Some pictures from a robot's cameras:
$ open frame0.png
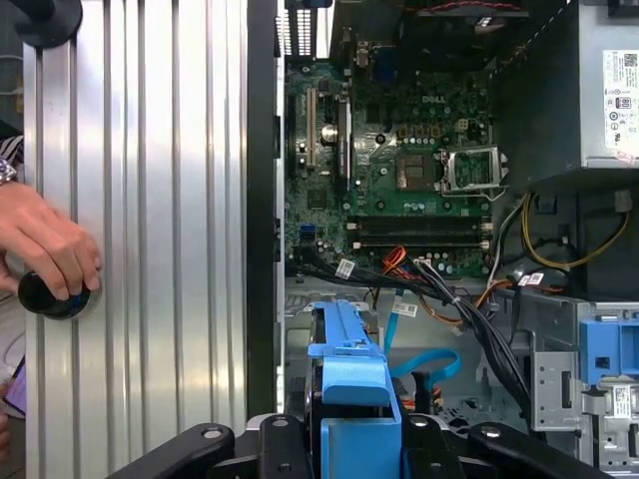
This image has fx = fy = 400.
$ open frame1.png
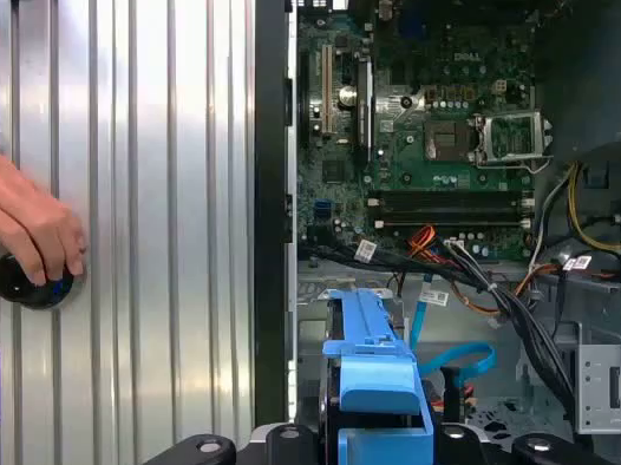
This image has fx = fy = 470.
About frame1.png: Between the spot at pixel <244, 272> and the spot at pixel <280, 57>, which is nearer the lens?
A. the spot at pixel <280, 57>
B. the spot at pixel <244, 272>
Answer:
A
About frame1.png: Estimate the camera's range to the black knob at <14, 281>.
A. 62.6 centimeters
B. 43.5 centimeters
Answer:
B
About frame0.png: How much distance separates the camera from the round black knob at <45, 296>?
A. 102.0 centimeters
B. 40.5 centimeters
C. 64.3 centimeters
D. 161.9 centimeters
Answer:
B
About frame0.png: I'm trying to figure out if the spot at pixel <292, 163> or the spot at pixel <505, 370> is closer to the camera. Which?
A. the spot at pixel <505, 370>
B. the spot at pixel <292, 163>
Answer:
A
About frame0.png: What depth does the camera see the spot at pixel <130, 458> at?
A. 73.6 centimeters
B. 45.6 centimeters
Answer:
B
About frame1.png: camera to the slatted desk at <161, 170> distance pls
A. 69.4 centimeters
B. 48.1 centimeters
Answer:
B
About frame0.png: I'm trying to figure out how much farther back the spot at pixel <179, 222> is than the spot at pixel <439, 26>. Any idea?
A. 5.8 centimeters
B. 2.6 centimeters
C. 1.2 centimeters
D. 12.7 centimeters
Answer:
D
